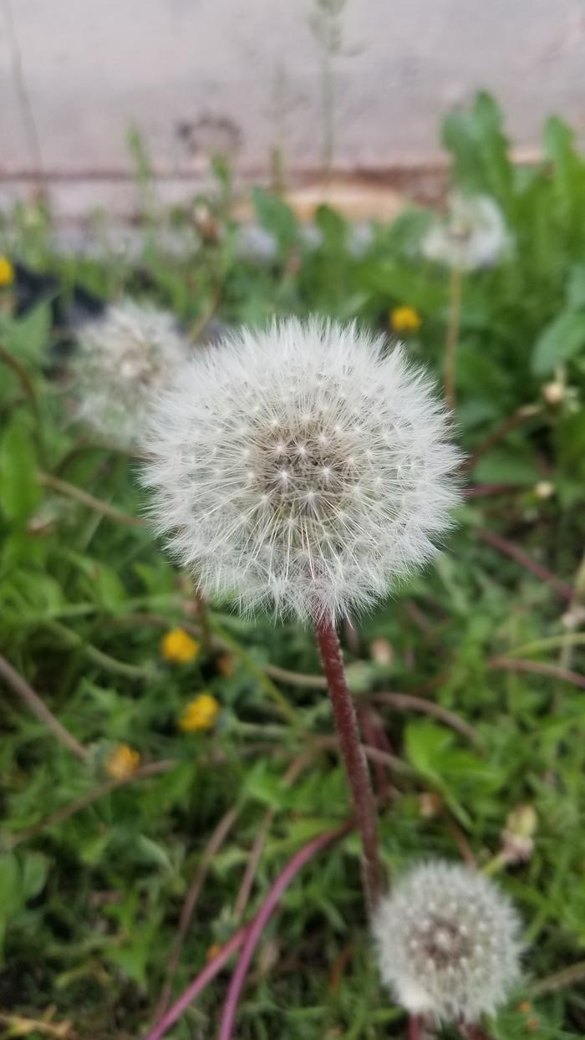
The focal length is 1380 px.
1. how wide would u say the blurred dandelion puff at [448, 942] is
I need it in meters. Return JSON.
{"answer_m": 0.041}
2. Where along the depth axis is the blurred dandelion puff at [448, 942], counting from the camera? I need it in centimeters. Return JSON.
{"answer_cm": 34.9}
